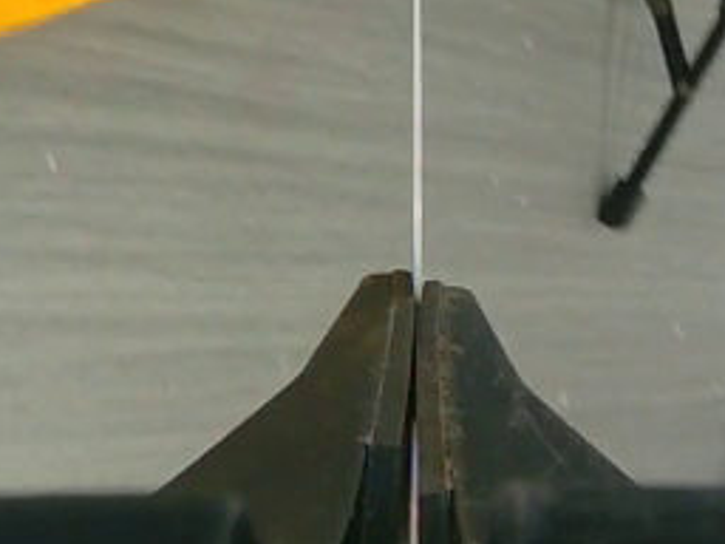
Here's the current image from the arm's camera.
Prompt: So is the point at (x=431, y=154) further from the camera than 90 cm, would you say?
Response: no

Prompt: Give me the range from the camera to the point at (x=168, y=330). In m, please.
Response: approximately 0.377 m

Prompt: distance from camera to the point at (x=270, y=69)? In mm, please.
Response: approximately 393 mm

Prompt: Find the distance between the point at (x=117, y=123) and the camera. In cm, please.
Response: approximately 35.4 cm

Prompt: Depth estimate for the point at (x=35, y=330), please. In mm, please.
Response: approximately 345 mm

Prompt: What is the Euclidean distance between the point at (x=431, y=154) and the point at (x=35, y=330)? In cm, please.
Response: approximately 16.8 cm

